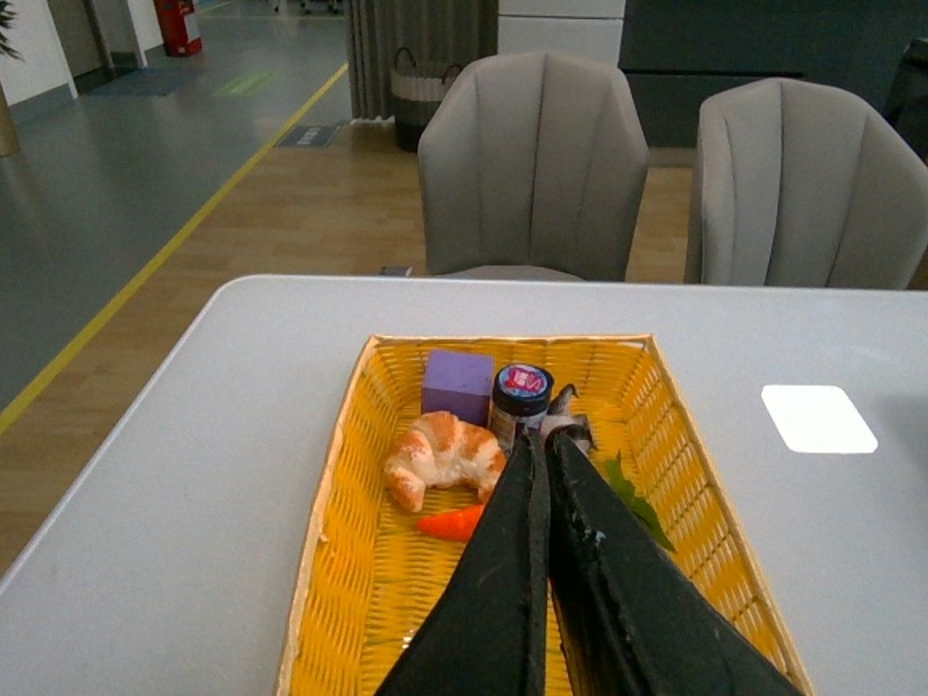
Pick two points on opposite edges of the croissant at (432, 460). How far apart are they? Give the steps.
Actual size ≈ 9.1 cm
Edge pixels: (385, 467), (499, 451)
Size in the image = sqrt((499 - 385)^2 + (467 - 451)^2) = 115 px
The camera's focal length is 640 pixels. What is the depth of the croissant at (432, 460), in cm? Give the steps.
Distance = focal length * actual size / size in the image = 640 * 9.1 / 115 = 50.6 cm
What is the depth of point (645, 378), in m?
0.590
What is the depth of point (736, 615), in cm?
39.9
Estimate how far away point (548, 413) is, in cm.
55.8
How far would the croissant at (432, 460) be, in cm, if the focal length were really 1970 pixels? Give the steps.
Distance = focal length * actual size / size in the image = 1970 * 9.1 / 115 = 155.9 cm
